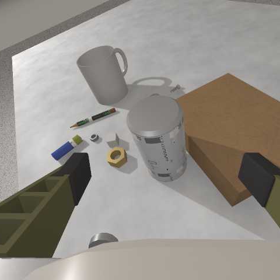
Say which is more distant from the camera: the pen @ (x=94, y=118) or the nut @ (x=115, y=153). The pen
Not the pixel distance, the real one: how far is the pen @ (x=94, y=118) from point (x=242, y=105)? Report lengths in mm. 297 mm
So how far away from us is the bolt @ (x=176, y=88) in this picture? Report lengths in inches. 15.5 in
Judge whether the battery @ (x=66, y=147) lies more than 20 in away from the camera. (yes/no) No
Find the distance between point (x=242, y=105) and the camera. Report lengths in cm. 25.6 cm
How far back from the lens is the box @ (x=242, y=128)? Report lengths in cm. 23.2 cm
